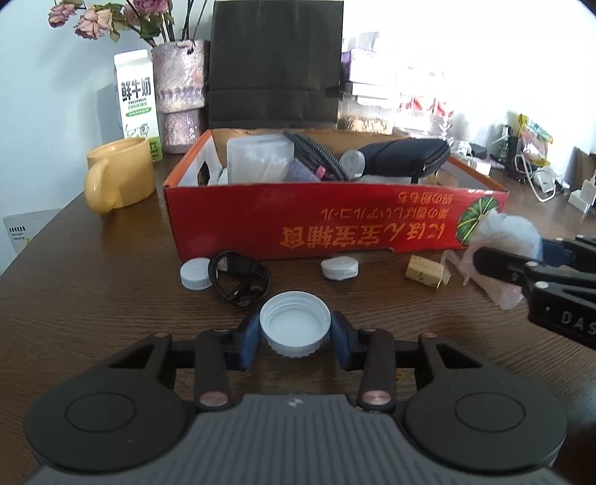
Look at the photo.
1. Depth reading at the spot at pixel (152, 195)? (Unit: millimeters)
About 348 mm.
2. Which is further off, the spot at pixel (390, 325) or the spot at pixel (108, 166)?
The spot at pixel (108, 166).
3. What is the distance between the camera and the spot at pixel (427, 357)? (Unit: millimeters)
About 77 mm.
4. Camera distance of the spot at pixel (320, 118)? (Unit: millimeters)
About 505 mm.
